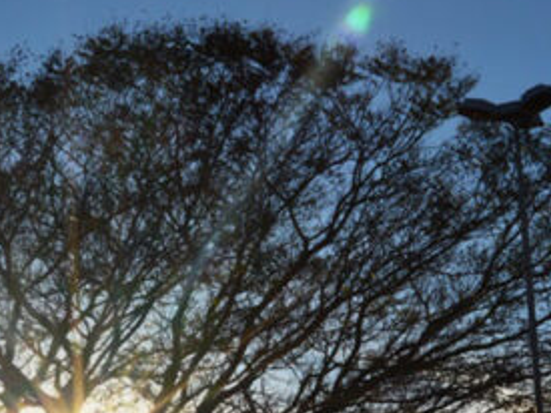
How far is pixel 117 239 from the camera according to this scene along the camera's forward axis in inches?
534

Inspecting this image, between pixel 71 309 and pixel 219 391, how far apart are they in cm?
225

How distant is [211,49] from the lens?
14136mm

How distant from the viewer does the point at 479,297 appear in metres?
14.6

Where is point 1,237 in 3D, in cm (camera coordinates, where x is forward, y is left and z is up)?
(1369, 342, -39)

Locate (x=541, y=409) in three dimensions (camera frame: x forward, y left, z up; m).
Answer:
(13.02, -3.10, -2.38)

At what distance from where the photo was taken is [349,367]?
1436 centimetres

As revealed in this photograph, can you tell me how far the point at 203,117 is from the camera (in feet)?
45.1

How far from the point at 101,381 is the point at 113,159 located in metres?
3.01

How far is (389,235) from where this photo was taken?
1436cm

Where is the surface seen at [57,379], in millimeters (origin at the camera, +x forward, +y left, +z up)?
(14494, 2890, -2291)

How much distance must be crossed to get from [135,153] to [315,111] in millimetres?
2470

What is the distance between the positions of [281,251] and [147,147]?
2.20 m

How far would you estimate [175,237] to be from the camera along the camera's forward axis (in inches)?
539

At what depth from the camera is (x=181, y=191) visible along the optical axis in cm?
1359

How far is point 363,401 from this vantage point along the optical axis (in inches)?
564

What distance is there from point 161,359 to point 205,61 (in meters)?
3.89

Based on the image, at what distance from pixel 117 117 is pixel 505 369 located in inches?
236
